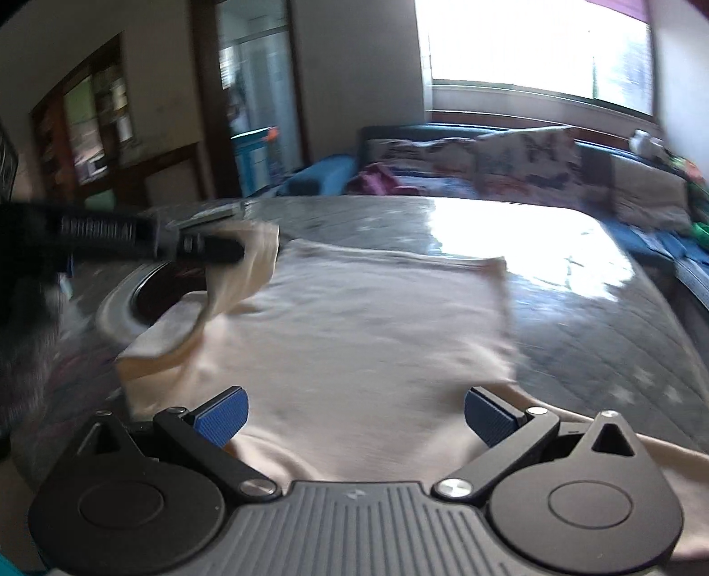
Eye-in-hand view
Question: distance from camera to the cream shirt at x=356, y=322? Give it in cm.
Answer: The z-distance from the camera to the cream shirt at x=356, y=322 is 29.5cm.

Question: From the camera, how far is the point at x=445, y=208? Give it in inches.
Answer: In camera coordinates, the point at x=445, y=208 has a depth of 22.0in.

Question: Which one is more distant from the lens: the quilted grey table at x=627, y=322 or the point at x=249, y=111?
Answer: Looking at the quilted grey table at x=627, y=322 and the point at x=249, y=111, the one further back is the point at x=249, y=111.

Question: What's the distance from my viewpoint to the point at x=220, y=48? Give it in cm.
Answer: Along the camera's viewing axis, the point at x=220, y=48 is 191.5cm out.

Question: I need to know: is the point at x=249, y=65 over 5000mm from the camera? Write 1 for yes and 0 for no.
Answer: 0

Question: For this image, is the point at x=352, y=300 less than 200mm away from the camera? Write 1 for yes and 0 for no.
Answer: 0

